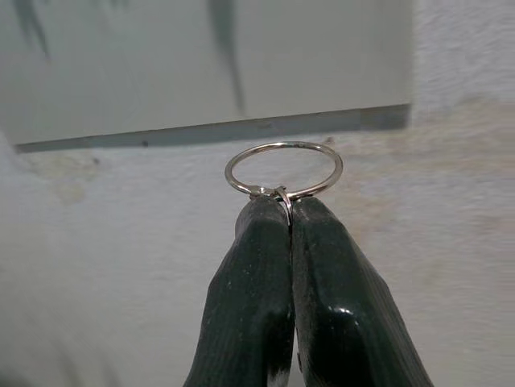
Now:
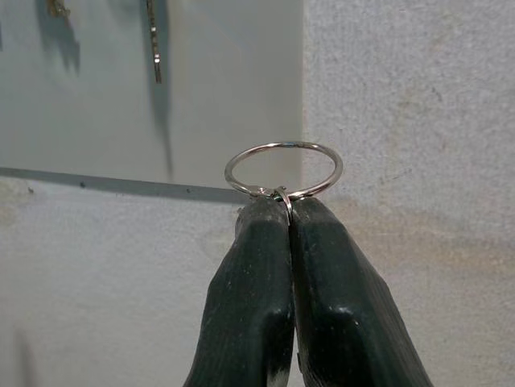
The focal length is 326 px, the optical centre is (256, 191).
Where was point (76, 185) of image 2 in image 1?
[138, 145]
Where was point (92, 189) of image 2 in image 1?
[156, 146]
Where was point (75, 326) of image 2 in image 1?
[154, 300]
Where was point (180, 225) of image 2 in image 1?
[257, 172]
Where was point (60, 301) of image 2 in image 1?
[137, 276]
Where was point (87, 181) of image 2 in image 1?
[149, 137]
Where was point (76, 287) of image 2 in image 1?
[151, 259]
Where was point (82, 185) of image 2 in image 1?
[145, 144]
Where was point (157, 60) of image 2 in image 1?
out of view
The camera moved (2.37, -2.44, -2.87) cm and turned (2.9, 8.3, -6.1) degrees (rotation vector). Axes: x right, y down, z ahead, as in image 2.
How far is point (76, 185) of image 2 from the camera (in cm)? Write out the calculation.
Same point in image 1: (138, 145)
Lens distortion: small
With the camera's turn undone = (138, 145) rotated by (-2.9, -8.3, 6.1) degrees = (88, 144)
Shift in y = 144 - 185 = -41 px
Pixels from centre = 144 - 191 = -47 px
Depth = (focal length * move down - pixels from centre * move ahead) / shift = (326 * (-2.44) - (-47) * (-2.87)) / (-41) = (-795.44 - 134.89) / (-41) = -930.33 / (-41) = 22.7 cm
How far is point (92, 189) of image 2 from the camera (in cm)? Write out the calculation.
Same point in image 1: (156, 146)
Lens distortion: small
With the camera's turn undone = (156, 146) rotated by (-2.9, -8.3, 6.1) degrees = (107, 147)
Shift in y = 147 - 189 = -42 px
Pixels from centre = 147 - 191 = -44 px
Depth = (focal length * move down - pixels from centre * move ahead) / shift = (326 * (-2.44) - (-44) * (-2.87)) / (-42) = (-795.44 - 126.28) / (-42) = -921.72 / (-42) = 21.9 cm
